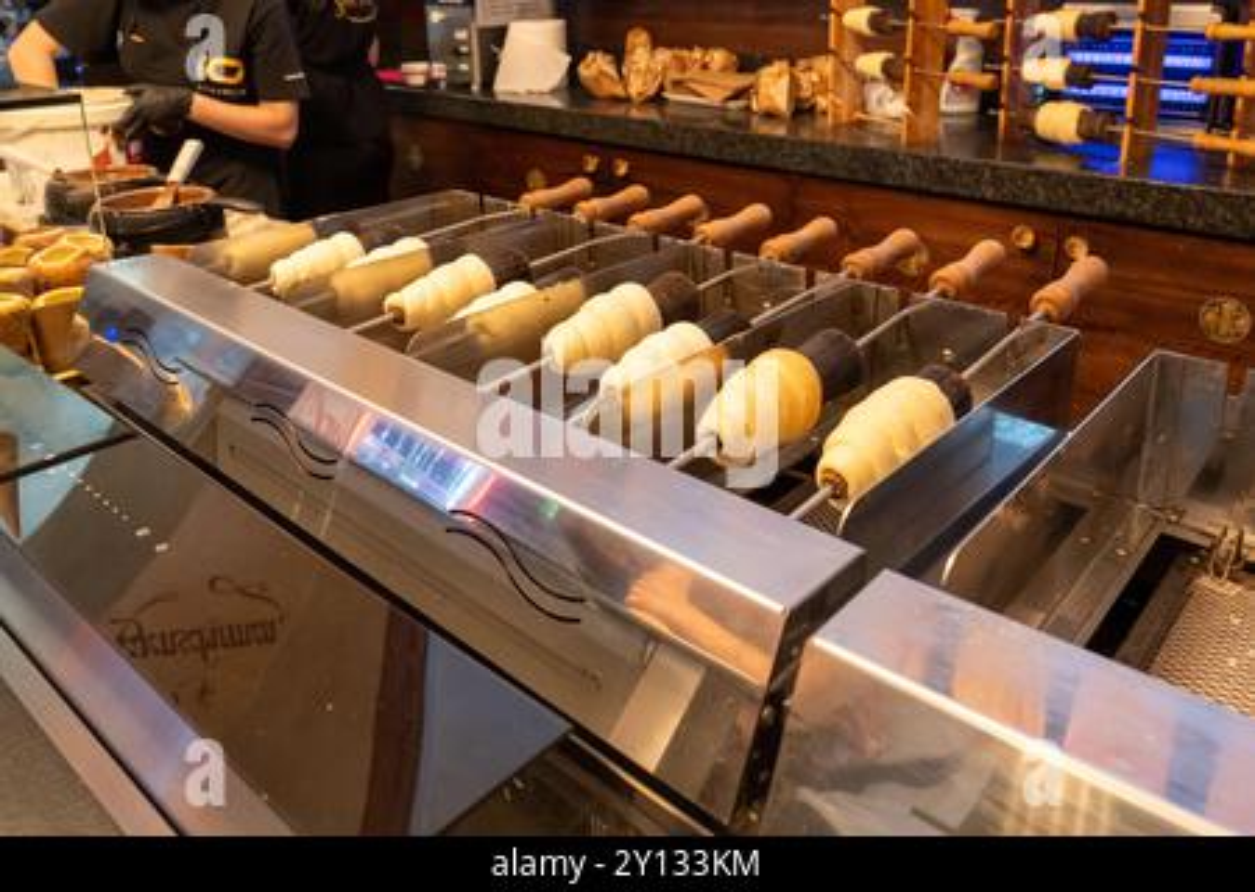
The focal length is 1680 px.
**Question:** I'd like to know the width of the dough wrapped on spit seen at column 779, row 397.
**Answer:** 5.8 cm

**Question:** I need the actual distance from the pale uncooked dough roll seen at column 882, row 436 to the dough wrapped on spit seen at column 779, row 397, not the on-screen one.
**Answer:** 7.5 cm

**Question:** Give the depth of the dough wrapped on spit seen at column 779, row 397 relative to the camera.
**Answer:** 105.2 cm

